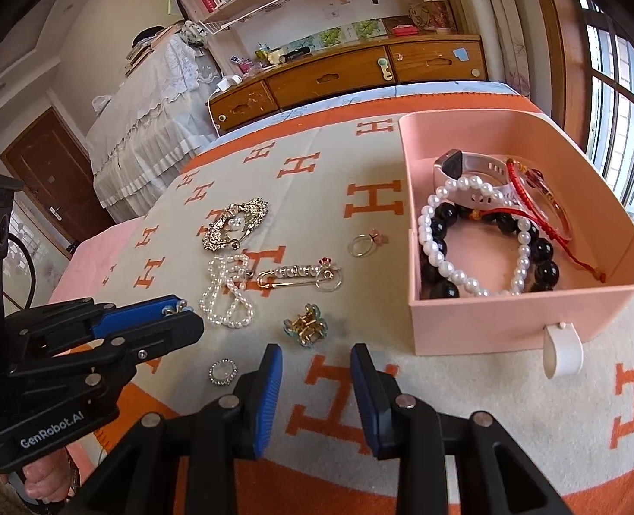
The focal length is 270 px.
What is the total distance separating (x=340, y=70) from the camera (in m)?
0.796

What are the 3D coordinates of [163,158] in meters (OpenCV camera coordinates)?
(-0.848, -0.574, 1.222)

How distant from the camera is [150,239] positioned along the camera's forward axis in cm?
33.8

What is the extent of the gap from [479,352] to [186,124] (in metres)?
1.414

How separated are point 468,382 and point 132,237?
1.665 feet

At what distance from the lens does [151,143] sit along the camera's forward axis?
3.835 feet

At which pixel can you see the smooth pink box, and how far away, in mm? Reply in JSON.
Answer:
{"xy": [487, 326], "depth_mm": 82}

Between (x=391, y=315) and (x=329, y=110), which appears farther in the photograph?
(x=329, y=110)

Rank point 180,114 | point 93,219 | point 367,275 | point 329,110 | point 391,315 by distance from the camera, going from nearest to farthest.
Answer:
1. point 391,315
2. point 367,275
3. point 329,110
4. point 180,114
5. point 93,219

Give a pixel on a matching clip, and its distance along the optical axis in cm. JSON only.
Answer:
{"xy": [306, 325], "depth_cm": 13.7}

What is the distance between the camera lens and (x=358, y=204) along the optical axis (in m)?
0.204

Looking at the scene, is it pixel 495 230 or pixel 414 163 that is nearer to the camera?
pixel 495 230

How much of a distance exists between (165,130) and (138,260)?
1150 mm

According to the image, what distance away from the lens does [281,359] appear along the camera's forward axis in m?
0.113

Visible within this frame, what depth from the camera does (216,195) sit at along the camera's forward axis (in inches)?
12.83

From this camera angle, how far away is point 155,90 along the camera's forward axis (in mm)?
1032

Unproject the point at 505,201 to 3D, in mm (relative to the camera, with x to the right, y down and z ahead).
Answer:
(103, -34, 116)

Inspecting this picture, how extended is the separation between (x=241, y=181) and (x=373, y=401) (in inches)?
12.14

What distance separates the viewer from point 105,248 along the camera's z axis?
883 millimetres
